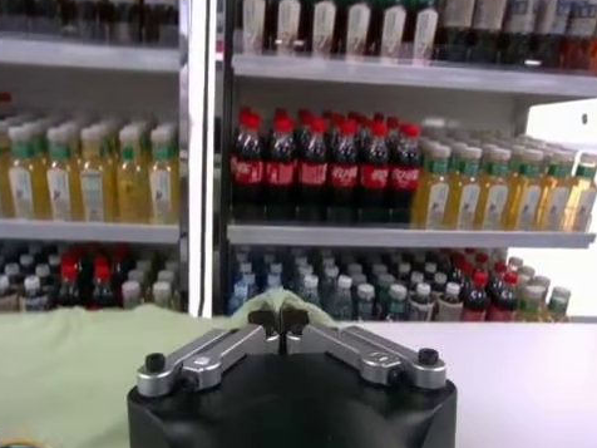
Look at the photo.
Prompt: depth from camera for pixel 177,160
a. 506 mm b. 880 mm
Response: b. 880 mm

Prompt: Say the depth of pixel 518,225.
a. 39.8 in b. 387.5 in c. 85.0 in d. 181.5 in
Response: a. 39.8 in

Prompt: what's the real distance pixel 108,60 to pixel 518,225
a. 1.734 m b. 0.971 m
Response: b. 0.971 m

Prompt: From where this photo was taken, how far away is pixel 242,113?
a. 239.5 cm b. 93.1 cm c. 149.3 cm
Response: b. 93.1 cm

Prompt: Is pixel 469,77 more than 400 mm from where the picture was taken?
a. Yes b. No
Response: a. Yes

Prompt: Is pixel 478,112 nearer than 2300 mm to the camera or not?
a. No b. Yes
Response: b. Yes

